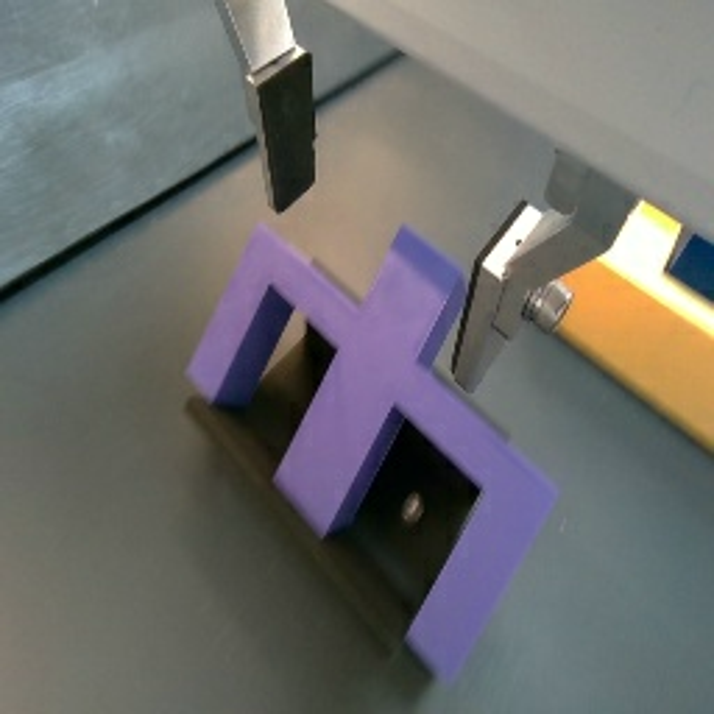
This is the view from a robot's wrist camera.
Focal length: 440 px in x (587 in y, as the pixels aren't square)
Can you tell if pixel 461,598 is closer to the camera than pixel 520,631?
A) Yes B) No
A)
If I'm looking through this camera, how far away is pixel 291,687?
A) 10 centimetres B) 18 centimetres C) 5 centimetres
B)
How far is the fixture located at 308,506 from where the picture was taken?
A) 18 centimetres B) 3 centimetres C) 6 centimetres D) 10 centimetres
A)
